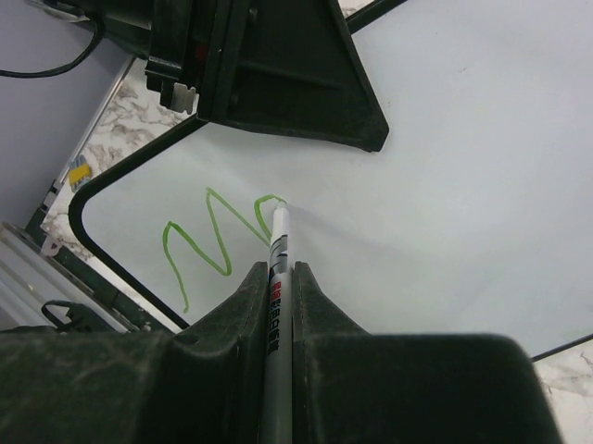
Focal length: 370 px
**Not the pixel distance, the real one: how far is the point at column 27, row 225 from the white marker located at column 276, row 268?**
roughly 57.2 cm

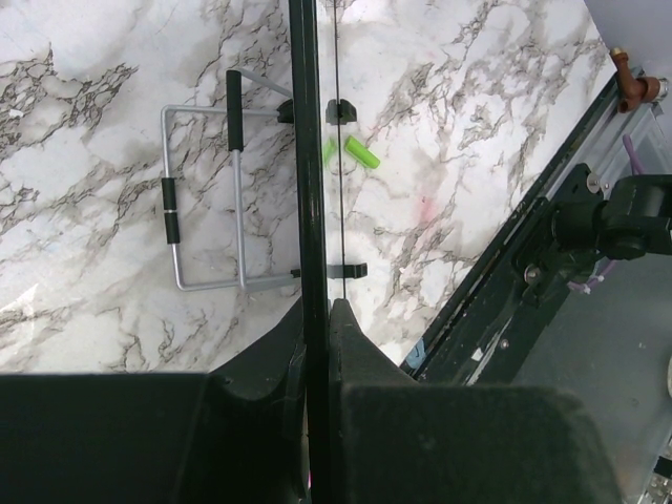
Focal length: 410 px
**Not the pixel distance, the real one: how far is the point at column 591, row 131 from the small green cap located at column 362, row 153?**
roughly 40.3 cm

